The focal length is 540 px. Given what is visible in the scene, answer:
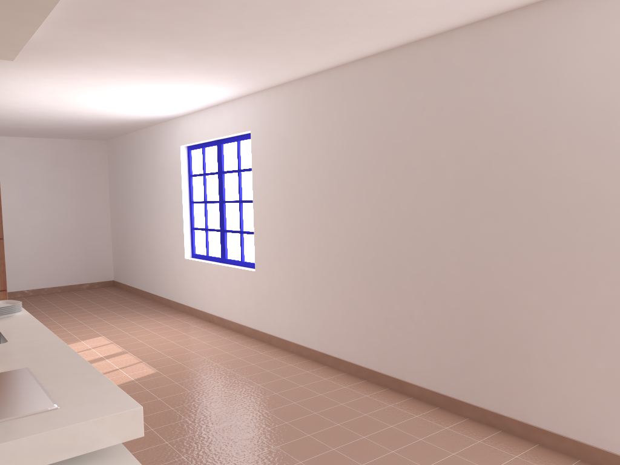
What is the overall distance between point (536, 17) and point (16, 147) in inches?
311

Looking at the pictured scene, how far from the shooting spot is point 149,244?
7.86 metres

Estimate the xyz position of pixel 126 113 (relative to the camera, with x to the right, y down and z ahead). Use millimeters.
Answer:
(-2174, -1407, 6351)

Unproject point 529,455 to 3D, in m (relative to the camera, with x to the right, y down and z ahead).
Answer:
(1.22, 1.24, 2.98)

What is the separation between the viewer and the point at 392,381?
403 centimetres

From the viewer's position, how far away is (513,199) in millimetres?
3151

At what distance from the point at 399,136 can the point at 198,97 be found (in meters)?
2.49

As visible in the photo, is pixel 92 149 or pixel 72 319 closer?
pixel 72 319

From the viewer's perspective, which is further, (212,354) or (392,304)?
(212,354)

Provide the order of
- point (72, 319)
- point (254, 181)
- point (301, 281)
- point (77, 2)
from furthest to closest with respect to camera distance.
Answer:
point (72, 319) → point (254, 181) → point (301, 281) → point (77, 2)

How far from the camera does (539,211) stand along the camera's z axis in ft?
9.94

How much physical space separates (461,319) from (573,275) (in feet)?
2.67

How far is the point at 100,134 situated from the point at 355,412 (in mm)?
6401

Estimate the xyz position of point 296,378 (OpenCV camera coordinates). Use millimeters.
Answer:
(-110, 1179, 4346)

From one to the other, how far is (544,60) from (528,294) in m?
1.32

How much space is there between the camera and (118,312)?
711 centimetres

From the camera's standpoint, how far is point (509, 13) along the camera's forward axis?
3097 millimetres

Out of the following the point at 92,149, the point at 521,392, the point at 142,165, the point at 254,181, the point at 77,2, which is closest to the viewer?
the point at 77,2

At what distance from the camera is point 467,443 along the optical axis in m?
3.14

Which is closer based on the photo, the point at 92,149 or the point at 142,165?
the point at 142,165

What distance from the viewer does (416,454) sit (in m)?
3.02

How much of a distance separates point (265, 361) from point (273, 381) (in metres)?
0.54

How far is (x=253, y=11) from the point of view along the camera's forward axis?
299 centimetres
